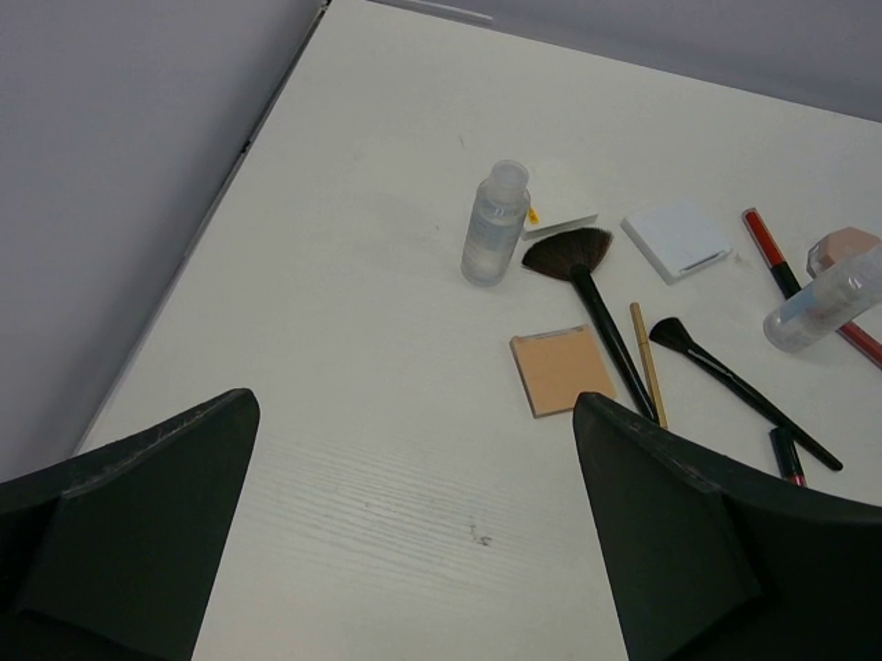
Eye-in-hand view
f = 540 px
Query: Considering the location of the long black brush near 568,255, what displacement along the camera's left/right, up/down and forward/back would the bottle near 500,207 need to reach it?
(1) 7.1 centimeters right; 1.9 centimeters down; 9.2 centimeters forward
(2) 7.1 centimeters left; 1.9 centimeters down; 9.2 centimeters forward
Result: (1)
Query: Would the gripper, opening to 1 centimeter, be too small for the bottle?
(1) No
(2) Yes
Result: (2)
